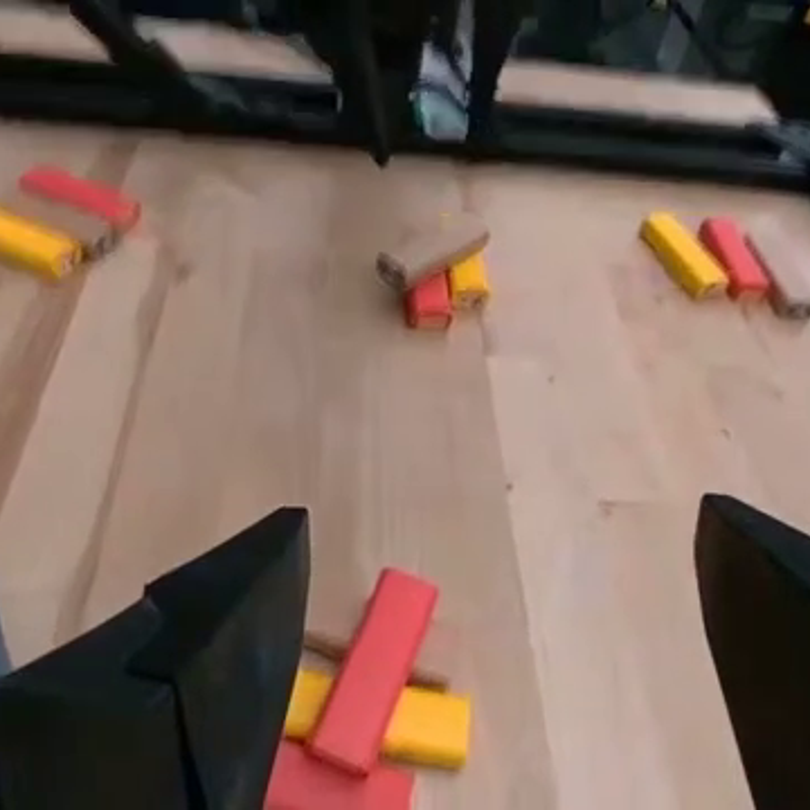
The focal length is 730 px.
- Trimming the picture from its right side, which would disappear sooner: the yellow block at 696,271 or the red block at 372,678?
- The yellow block
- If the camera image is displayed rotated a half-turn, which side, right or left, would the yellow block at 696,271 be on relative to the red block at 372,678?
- Left
